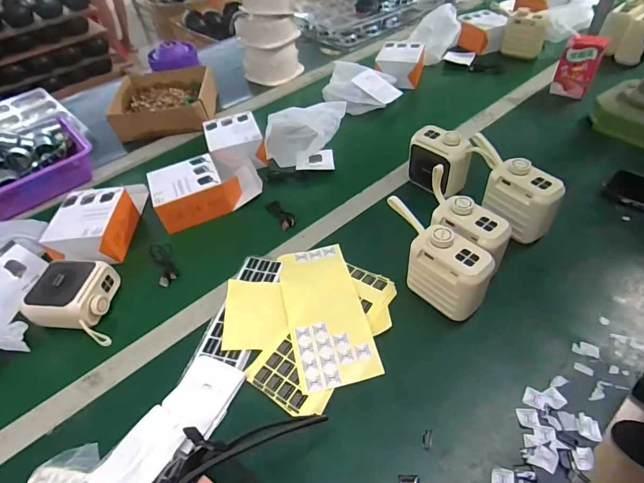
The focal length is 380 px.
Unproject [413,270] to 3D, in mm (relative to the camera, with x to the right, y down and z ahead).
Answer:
(113, 36, 471)

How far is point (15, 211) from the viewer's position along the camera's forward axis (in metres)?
0.70

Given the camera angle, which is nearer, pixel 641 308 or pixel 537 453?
pixel 537 453

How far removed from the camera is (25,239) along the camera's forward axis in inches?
23.83

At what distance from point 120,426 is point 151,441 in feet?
0.19

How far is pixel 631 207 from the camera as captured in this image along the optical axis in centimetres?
56.4

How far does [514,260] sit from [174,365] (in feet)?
1.51

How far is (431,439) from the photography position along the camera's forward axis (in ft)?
1.25

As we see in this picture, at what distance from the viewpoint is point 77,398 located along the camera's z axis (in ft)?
1.46

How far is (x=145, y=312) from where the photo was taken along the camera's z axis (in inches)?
21.99

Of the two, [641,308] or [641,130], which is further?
[641,130]

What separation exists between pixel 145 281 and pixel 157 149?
354mm

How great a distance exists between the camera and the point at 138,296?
0.57 metres

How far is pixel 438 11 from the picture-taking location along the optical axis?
95.8cm

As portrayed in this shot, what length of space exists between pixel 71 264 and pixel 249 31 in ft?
2.19

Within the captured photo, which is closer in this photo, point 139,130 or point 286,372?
point 286,372

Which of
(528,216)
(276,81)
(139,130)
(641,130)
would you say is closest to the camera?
(528,216)

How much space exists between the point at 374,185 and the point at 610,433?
0.96m

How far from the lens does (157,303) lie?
566 mm

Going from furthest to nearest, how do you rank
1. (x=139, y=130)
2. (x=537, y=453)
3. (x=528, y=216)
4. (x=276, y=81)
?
(x=276, y=81), (x=139, y=130), (x=528, y=216), (x=537, y=453)

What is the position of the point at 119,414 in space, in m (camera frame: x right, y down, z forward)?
(-0.221, 0.189, 0.418)

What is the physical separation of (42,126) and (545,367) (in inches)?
37.71

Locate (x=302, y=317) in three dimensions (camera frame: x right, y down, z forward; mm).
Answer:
(-24, 96, 484)
